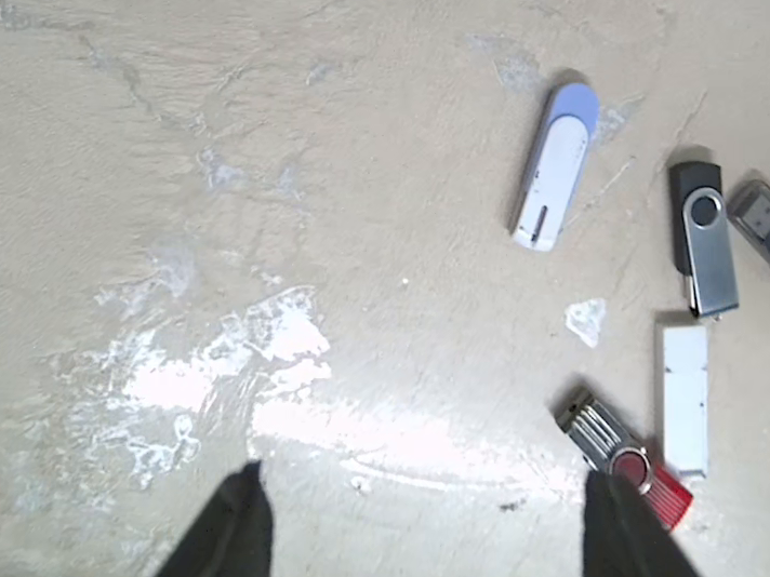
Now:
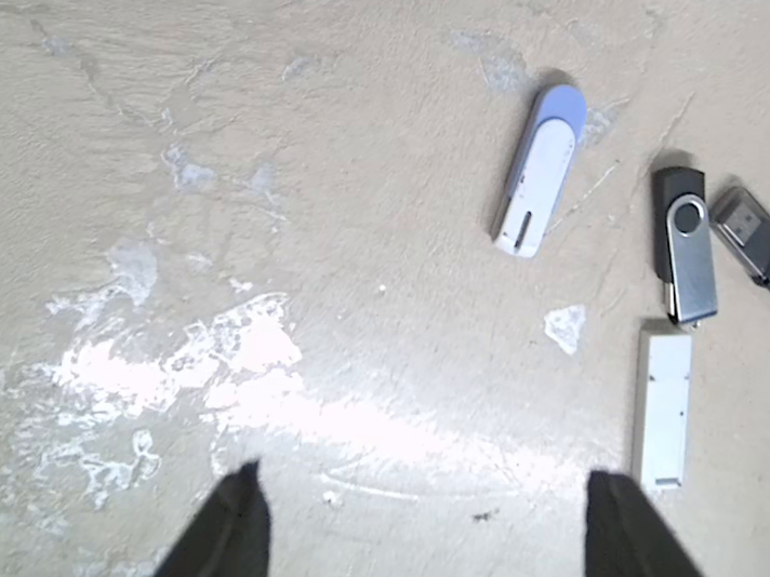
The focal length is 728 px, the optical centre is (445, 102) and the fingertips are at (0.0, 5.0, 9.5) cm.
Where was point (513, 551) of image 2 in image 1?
[540, 542]
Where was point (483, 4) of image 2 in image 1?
[496, 8]
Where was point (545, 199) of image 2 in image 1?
[560, 194]
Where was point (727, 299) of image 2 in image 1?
[748, 292]
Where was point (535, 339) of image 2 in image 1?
[556, 332]
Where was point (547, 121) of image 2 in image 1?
[560, 119]
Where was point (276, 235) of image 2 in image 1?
[303, 231]
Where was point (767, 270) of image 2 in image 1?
out of view
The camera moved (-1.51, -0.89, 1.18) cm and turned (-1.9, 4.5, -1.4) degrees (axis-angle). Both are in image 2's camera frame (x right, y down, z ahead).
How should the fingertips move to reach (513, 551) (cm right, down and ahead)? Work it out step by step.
Same point in image 1: (540, 542)
Lens distortion: small
Without the rotation = (540, 542) rotated by (1.9, -4.5, 1.4) degrees = (471, 508)
Disparity in y = 508 - 551 = -43 px
Pixels from centre = 508 - 102 = 406 px
Depth = (focal length × move down - pixels from centre × move ahead) / disparity = (728 × (-0.89) - 406 × 1.18) / (-43) = (-647.92 - 479.08) / (-43) = -1127 / (-43) = 26.2 cm
Right of the camera ≈ 2.5 cm
Down from the camera ≈ 15.1 cm
From the fingertips = (right, down, depth) - fingertips = (2.5, 15.1, 26.2) - (0.0, 5.0, 9.5) = (2.5, 10.1, 16.7) cm
Is that point where the fingertips would close? no
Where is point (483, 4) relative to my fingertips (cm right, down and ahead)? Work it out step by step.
Same point in image 1: (496, 8)
Lens distortion: small
Without the rotation = (496, 8) rotated by (1.9, -4.5, 1.4) degrees = (441, -16)
Disparity in x = 441 - 483 = -42 px
Pixels from centre = 441 - 445 = -4 px
Depth = (focal length × move right - pixels from centre × move ahead) / disparity = (728 × (-1.51) - (-4) × 1.18) / (-42) = (-1099.28 - (-4.72)) / (-42) = -1094.56 / (-42) = 26.1 cm
Right of the camera ≈ 1.4 cm
Down from the camera ≈ -3.3 cm
From the fingertips = (right, down, depth) - fingertips = (1.4, -3.3, 26.1) - (0.0, 5.0, 9.5) = (1.4, -8.3, 16.6) cm
Is that point where the fingertips would close? no
